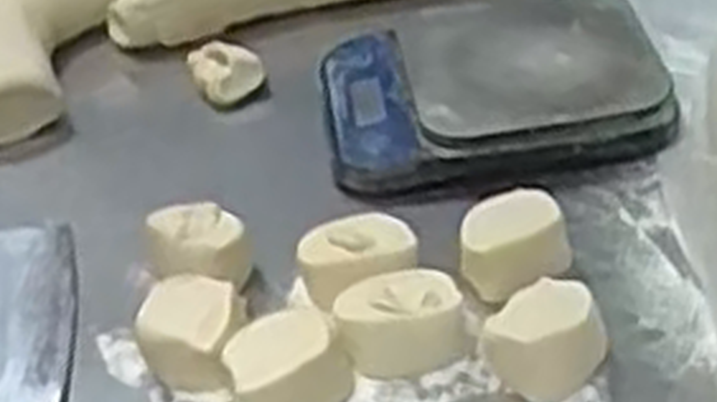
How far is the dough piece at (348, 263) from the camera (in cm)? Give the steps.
Opposite edges: (302, 279), (408, 224)
Real span ≈ 6.1 cm
Span in pixels = √((408 − 302)² + (279 − 224)²) = 119 px
Focal length ≈ 1420 px
Distance from the camera = focal length × real span ÷ span in pixels = 1420 × 6.1 ÷ 119 = 72.8 cm
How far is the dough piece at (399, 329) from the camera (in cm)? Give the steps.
Opposite edges: (332, 316), (465, 316)
Real span ≈ 6.4 cm
Span in pixels = 465 − 332 = 133 px
Distance from the camera = focal length × real span ÷ span in pixels = 1420 × 6.4 ÷ 133 = 68.3 cm
